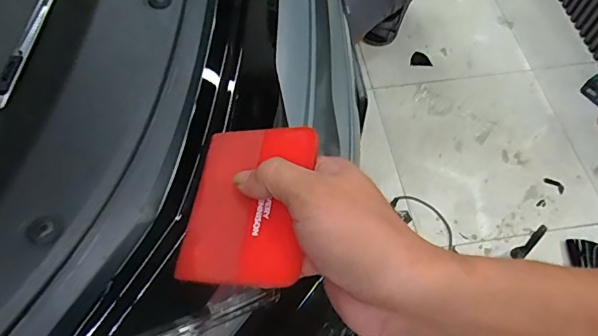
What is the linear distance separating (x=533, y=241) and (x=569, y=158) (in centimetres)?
58.3

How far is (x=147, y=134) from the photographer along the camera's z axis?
311 millimetres

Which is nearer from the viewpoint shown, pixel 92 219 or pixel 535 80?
pixel 92 219

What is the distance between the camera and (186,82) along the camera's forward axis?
0.341 meters

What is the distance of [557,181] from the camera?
150.3 cm

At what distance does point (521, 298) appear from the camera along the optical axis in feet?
0.759

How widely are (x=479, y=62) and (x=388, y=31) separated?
347 mm

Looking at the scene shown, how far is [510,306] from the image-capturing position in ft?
0.753

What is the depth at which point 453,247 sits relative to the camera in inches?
54.47

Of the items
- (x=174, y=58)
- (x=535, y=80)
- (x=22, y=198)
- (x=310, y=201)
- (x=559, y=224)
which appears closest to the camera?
(x=310, y=201)

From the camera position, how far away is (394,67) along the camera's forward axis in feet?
5.591

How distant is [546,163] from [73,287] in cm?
159.1

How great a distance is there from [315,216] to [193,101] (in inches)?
5.86

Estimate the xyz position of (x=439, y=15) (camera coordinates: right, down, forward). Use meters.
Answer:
(0.513, -0.555, 1.718)

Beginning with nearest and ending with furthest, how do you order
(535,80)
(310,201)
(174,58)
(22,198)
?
(310,201), (22,198), (174,58), (535,80)

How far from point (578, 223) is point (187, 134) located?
1463 mm

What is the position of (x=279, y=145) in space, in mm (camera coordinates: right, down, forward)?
(-12, -14, 297)

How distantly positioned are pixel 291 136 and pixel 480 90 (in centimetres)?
151.0

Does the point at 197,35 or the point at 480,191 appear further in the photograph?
the point at 480,191

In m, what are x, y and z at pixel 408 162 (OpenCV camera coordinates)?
(0.351, -0.017, 1.507)

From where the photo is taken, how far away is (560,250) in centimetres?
137.1

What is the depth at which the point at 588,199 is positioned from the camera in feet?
4.841

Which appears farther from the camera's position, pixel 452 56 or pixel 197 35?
pixel 452 56
